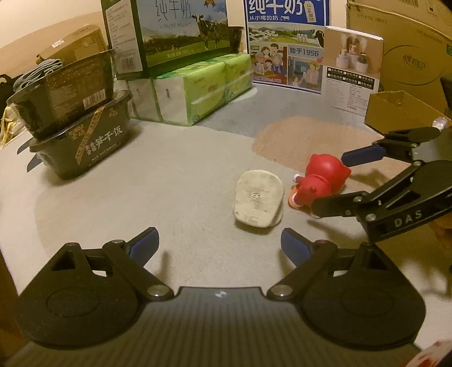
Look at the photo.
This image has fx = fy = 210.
Let's figure out how wide the cream plug adapter near column 258, row 202 is. Measure in cm.
Answer:
4.2 cm
Depth-wise, the white product box near column 353, row 71 or the red toy near column 322, row 181: which comes first?
Answer:
the red toy
